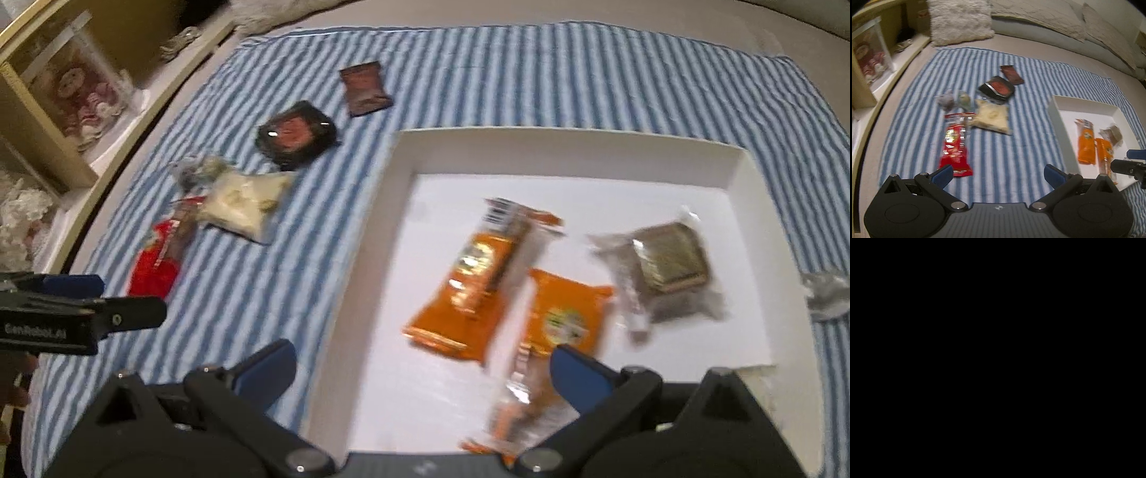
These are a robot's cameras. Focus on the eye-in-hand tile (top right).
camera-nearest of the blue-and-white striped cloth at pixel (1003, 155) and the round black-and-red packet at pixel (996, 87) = The blue-and-white striped cloth.
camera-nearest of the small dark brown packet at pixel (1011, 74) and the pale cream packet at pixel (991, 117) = The pale cream packet.
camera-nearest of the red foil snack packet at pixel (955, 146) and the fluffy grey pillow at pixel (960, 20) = The red foil snack packet.
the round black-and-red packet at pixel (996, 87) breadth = 7.4cm.
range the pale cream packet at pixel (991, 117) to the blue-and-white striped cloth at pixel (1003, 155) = 8.3cm.
